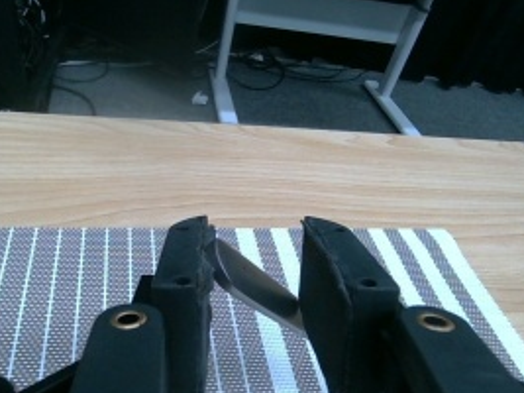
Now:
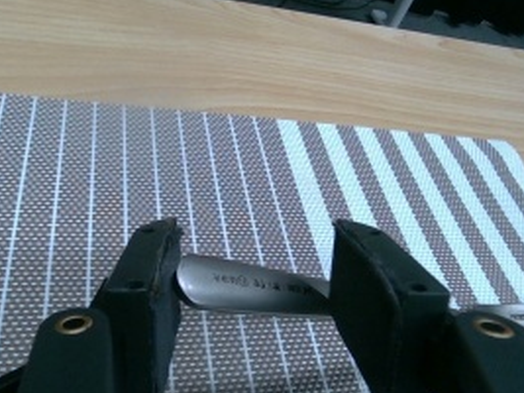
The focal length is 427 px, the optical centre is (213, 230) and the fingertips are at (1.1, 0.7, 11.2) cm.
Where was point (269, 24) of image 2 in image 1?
[235, 140]
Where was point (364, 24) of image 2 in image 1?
[320, 130]
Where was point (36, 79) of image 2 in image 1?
[38, 212]
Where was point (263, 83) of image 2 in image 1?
[226, 196]
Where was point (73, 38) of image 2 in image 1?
[69, 172]
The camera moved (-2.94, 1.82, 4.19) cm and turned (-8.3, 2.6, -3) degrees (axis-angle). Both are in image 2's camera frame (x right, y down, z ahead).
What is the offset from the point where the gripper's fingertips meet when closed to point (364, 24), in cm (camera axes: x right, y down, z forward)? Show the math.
Match in image 1: (320, 130)
Lens distortion: small
Without the rotation = (320, 130) rotated by (8.3, -2.6, 3) degrees = (311, 69)
Disparity in x = 311 - 364 = -53 px
Pixels from centre = 311 - 213 = 98 px
Depth = (focal length × move right - pixels from centre × move ahead) / disparity = (427 × (-2.94) - 98 × 4.19) / (-53) = (-1255.38 - 410.62) / (-53) = -1666 / (-53) = 31.4 cm
Right of the camera = (x - centre x) × depth / focal length = (364 - 213) × 31.4 / 427 = 11.1 cm
Down from the camera = (y - centre y) × depth / focal length = (24 - 230) × 31.4 / 427 = -15.1 cm
Offset = (right, down, depth) - fingertips = (11.1, -15.1, 31.4) - (1.1, 0.7, 11.2) = (10.0, -15.8, 20.2) cm
Between the fingers? no
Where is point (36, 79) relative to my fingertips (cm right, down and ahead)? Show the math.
Match in image 1: (38, 212)
Lens distortion: small
Without the rotation = (38, 212) rotated by (8.3, -2.6, 3) degrees = (14, 138)
Disparity in y = 138 - 79 = 59 px
Pixels from centre = 138 - 230 = -92 px
Depth = (focal length × move down - pixels from centre × move ahead) / disparity = (427 × 1.82 - (-92) × 4.19) / 59 = (777.14 - (-385.48)) / 59 = 1162.62 / 59 = 19.7 cm
Right of the camera = (x - centre x) × depth / focal length = (36 - 213) × 19.7 / 427 = -8.2 cm
Down from the camera = (y - centre y) × depth / focal length = (79 - 230) × 19.7 / 427 = -7.0 cm
Offset = (right, down, depth) - fingertips = (-8.2, -7.0, 19.7) - (1.1, 0.7, 11.2) = (-9.3, -7.7, 8.5) cm
Between the fingers? no
